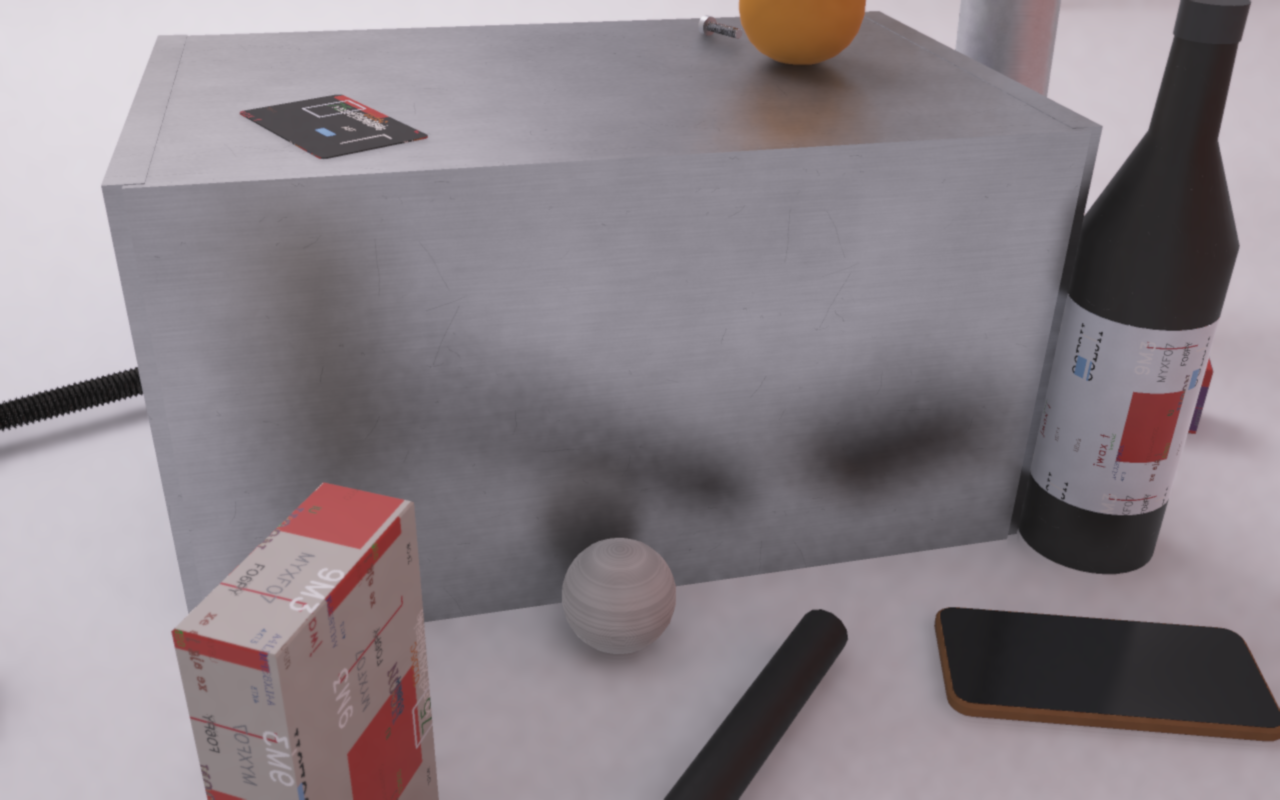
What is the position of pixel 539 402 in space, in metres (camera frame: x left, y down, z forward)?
(0.048, 0.001, 0.581)

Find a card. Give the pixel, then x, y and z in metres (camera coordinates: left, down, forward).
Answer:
[332,126], at (0.141, -0.126, 0.561)

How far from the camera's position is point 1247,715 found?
569mm

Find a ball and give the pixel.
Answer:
[619, 595]

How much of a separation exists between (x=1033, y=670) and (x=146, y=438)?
1.802 feet

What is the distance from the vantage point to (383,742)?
0.442m

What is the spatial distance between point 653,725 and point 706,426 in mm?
148

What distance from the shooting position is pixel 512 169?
52.2cm

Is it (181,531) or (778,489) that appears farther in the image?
(778,489)

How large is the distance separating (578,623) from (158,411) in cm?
21.5

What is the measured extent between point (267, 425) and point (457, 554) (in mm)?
118

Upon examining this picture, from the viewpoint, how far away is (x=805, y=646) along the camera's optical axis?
579 mm

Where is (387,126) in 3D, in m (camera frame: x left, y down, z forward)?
(0.116, -0.126, 0.562)

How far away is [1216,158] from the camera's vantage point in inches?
22.93

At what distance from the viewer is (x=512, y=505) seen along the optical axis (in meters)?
0.606

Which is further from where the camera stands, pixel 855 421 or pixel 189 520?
pixel 855 421

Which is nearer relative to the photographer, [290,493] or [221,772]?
[221,772]

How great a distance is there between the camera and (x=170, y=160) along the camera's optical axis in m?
0.517

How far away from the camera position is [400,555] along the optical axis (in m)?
0.429
